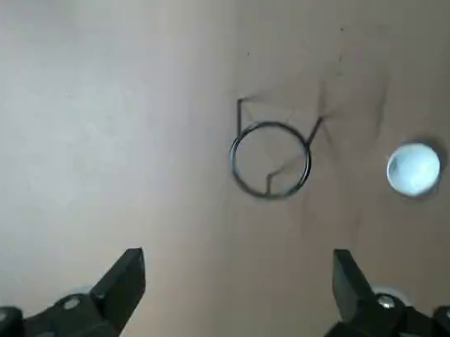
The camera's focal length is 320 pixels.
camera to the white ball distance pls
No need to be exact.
17 inches.
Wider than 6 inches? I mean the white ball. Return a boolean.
False
